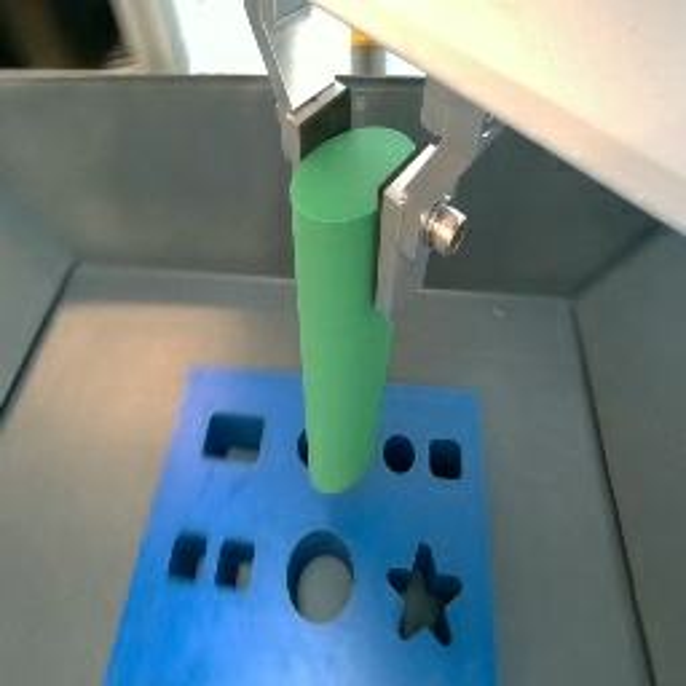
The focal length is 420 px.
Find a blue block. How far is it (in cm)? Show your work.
Position in the image: (167, 497)
Edge pixels: (148, 527), (486, 527)
Size in the image = 486 - 148 = 338 px
Actual size ≈ 22.8 cm
Depth = focal length · actual size / size in the image = 420 · 22.8 / 338 = 28.3 cm
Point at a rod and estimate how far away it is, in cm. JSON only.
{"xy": [344, 322], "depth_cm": 14.1}
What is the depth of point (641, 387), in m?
0.332
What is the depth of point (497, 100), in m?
0.074
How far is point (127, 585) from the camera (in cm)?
31.7
